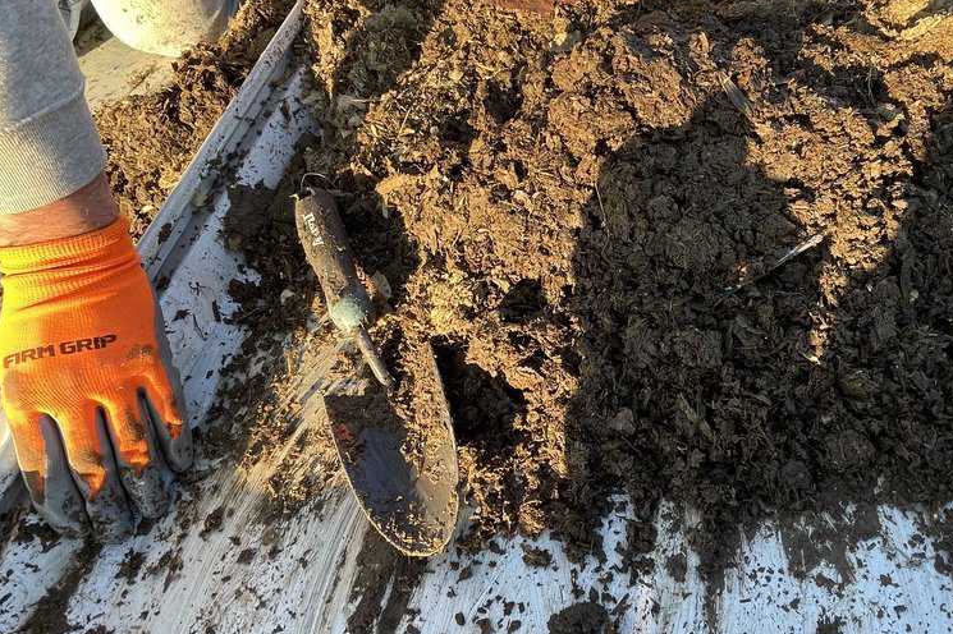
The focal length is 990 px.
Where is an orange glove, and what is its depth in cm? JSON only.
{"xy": [88, 380], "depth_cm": 61.7}
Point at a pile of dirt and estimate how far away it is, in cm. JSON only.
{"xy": [682, 206], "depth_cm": 63.6}
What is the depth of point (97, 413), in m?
0.618
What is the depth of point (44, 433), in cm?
60.9
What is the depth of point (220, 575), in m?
0.609
